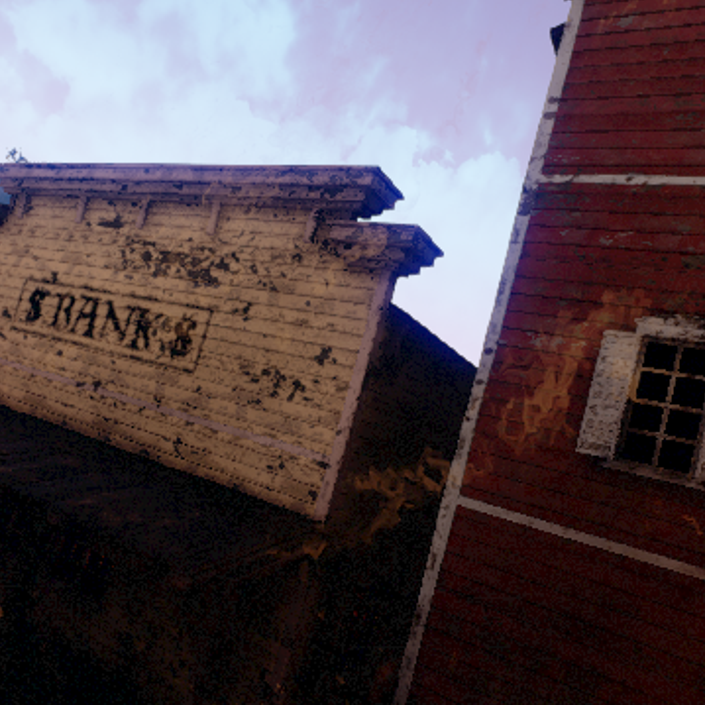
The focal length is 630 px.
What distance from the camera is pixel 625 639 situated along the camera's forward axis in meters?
6.19

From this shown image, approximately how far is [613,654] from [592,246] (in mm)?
4357

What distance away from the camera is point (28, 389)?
1127 centimetres

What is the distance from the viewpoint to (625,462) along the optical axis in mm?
6590

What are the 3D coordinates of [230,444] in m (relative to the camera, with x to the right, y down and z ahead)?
(-1.75, 1.34, 8.86)

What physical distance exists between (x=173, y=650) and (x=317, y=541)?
2.85 meters

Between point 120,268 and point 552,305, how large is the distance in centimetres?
733

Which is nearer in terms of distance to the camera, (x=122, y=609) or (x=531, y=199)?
(x=531, y=199)

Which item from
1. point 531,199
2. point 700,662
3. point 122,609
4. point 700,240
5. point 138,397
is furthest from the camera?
point 138,397

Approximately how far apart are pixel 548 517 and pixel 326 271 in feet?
14.2

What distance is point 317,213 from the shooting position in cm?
906

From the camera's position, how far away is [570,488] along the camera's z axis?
6.77m

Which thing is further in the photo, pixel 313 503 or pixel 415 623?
pixel 313 503

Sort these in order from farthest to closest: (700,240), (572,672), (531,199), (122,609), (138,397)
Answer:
1. (138,397)
2. (122,609)
3. (531,199)
4. (700,240)
5. (572,672)

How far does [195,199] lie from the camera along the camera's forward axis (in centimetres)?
1028

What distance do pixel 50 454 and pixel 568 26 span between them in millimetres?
9030

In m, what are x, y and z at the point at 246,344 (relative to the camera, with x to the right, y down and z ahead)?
(-1.57, -0.09, 9.17)

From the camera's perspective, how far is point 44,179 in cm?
1229

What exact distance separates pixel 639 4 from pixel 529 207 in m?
2.71

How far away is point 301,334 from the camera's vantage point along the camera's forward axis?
8773 millimetres

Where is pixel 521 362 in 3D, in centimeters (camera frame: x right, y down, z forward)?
(194, 14, 736)

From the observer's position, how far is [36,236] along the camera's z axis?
12.3 m

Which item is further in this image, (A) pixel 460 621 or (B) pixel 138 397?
(B) pixel 138 397
